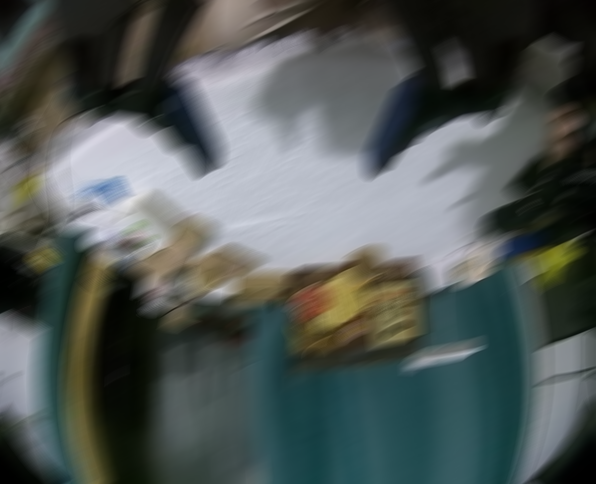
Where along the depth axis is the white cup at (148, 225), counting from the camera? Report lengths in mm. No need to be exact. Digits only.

307

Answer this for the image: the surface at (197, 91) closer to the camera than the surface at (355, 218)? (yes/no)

Yes

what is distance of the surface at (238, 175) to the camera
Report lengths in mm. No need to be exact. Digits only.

304

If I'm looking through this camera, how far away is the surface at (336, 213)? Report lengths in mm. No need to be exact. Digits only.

387

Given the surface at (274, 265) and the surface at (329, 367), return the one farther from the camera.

surface at (274, 265)

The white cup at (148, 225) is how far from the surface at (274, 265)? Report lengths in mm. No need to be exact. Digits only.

334

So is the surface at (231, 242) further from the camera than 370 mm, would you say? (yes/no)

Yes

